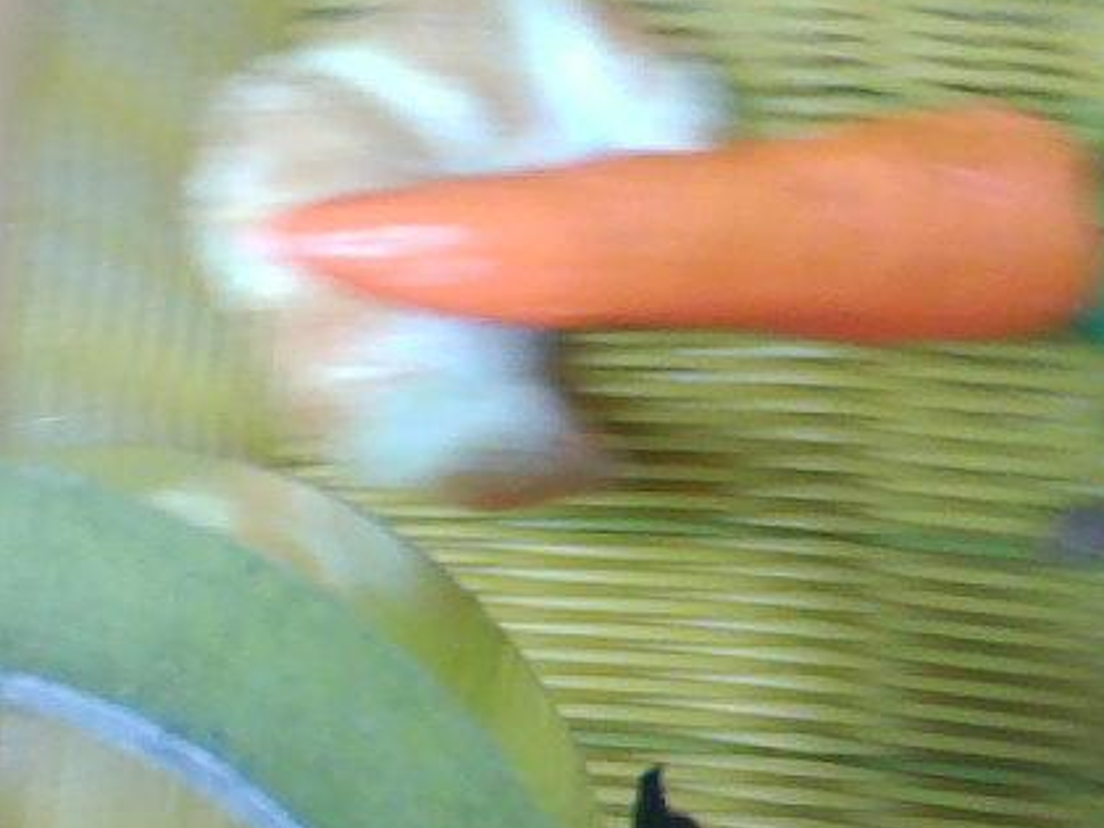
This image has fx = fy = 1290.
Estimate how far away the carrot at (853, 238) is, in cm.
21.4
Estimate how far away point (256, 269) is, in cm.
23.2
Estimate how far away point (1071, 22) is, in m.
0.257
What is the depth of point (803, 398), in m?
0.262
